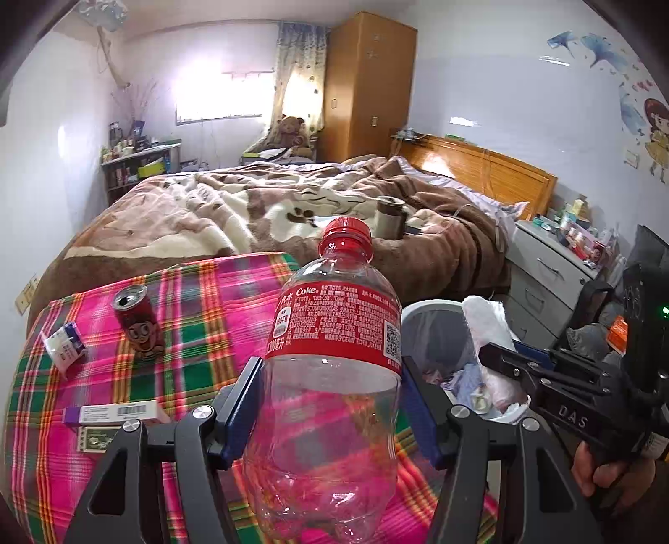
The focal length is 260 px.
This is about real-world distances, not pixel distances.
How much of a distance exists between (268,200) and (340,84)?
176.6 cm

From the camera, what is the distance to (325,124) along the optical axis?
7.417 feet

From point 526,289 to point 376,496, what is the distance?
1.055 m

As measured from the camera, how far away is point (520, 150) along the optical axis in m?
1.092

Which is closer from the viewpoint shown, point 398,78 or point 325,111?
point 398,78

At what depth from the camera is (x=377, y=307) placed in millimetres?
99

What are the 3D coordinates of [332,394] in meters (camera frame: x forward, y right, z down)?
(0.077, -0.001, 0.039)

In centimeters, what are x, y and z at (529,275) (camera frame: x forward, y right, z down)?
(79.0, 75.2, -0.4)

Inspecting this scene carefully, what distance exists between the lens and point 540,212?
3.172ft

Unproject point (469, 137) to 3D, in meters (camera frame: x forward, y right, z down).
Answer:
(1.424, 0.913, -0.939)

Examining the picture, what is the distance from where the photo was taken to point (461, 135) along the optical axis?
4.861 feet

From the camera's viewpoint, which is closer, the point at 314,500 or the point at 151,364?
the point at 314,500

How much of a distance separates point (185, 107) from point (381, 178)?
2.068 m

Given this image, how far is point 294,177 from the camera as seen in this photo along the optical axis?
1.349 metres

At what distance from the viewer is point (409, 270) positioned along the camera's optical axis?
0.703m

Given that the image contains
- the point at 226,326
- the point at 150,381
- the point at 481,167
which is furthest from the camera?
the point at 481,167

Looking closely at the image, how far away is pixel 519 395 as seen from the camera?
0.437 feet

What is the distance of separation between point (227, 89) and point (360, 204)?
85.51 inches

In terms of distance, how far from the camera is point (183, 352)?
0.269 meters

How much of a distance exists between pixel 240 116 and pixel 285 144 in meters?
0.577

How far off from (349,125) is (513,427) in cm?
218.5

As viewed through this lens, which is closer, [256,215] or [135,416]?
[135,416]

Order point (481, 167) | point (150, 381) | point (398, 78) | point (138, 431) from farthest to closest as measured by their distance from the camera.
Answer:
point (398, 78), point (481, 167), point (150, 381), point (138, 431)
